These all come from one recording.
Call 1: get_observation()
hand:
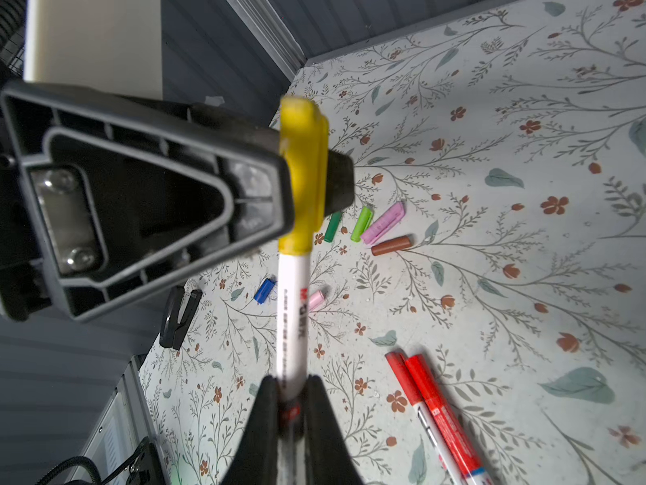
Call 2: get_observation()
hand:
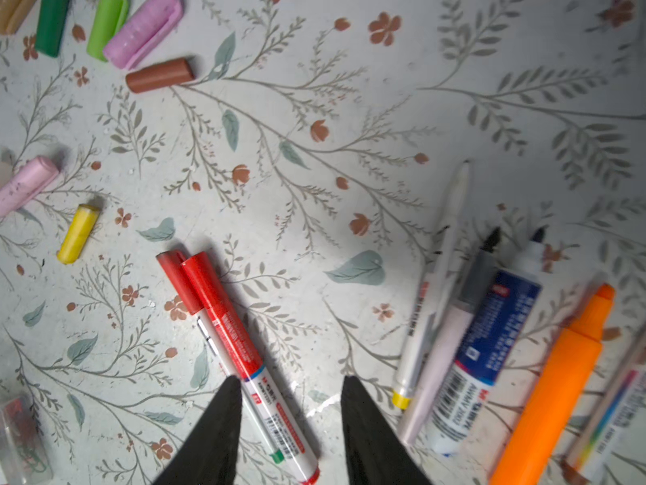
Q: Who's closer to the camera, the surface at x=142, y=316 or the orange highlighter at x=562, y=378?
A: I'd say the orange highlighter at x=562, y=378.
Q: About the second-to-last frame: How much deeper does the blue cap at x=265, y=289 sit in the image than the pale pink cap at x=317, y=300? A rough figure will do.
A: It's 6cm farther away.
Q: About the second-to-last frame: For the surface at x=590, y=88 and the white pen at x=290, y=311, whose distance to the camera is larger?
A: Looks like the surface at x=590, y=88.
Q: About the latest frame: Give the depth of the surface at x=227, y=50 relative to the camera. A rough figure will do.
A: Approximately 16cm.
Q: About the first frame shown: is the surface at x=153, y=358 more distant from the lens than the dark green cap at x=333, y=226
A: Yep.
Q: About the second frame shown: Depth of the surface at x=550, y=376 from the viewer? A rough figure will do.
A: That's 15cm.
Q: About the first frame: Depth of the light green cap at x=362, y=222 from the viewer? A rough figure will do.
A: It's 33cm away.
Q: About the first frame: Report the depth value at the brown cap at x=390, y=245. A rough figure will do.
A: Around 30cm.
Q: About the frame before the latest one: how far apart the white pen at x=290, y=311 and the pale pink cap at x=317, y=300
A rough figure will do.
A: I'd say 24cm.
